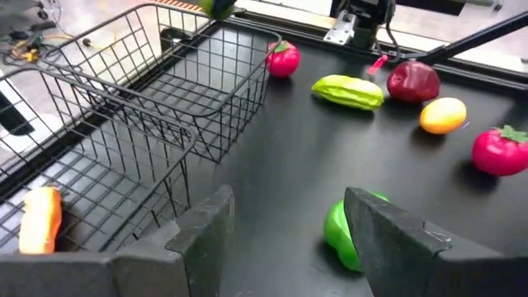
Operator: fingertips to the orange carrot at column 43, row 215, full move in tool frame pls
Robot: 26.9 centimeters to the left / 12.0 centimeters down / 16.5 centimeters forward.
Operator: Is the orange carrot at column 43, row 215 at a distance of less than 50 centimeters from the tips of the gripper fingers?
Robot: Yes.
